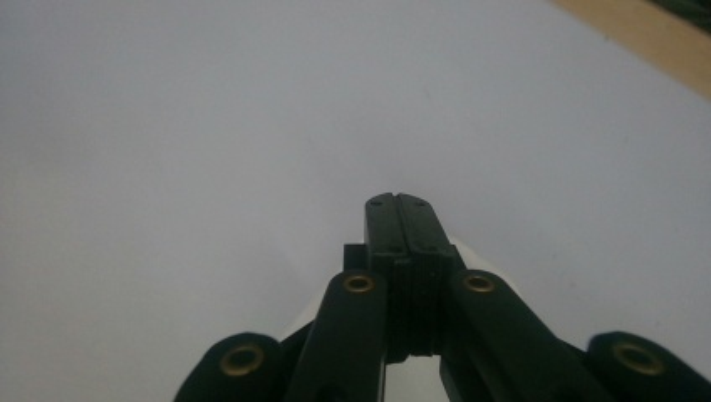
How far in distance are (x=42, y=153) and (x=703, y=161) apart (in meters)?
0.37

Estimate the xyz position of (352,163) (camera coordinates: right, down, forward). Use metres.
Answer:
(-0.001, -0.020, 0.200)

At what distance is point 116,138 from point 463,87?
8.16 inches

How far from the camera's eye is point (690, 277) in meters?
0.17

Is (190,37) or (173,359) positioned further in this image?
(190,37)

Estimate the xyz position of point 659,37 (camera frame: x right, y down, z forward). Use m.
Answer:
(0.228, -0.122, 0.271)

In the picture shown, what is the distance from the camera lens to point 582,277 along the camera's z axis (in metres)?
0.17

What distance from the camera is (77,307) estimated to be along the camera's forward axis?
160 millimetres

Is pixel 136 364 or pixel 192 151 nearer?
pixel 136 364

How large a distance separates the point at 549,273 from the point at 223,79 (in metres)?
0.21

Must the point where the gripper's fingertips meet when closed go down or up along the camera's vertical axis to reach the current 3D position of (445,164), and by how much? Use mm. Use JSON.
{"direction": "up", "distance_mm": 26}

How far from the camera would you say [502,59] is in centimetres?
24.3

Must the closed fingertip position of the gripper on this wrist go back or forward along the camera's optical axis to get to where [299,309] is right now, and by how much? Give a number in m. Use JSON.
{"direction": "forward", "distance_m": 0.050}

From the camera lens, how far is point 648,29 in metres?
0.28

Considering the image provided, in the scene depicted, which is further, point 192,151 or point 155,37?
point 155,37

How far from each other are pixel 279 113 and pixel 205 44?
81mm

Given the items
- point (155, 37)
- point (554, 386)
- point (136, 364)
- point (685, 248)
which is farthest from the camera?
point (155, 37)

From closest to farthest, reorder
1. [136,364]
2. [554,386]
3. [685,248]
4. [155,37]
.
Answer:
[554,386] → [136,364] → [685,248] → [155,37]

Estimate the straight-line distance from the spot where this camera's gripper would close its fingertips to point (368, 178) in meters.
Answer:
0.09

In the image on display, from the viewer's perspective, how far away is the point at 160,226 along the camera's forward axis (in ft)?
0.59

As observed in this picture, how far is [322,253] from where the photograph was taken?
17.5 cm

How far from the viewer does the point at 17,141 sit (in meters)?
0.20

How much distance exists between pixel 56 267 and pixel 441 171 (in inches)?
7.65

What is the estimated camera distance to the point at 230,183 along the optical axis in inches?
7.55

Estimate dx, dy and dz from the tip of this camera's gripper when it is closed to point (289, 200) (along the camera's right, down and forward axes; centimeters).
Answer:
(-4.3, -0.7, 7.6)

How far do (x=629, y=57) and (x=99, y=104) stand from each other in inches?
13.51

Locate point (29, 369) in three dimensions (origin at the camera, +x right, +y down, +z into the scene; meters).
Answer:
(-0.133, 0.069, 0.148)
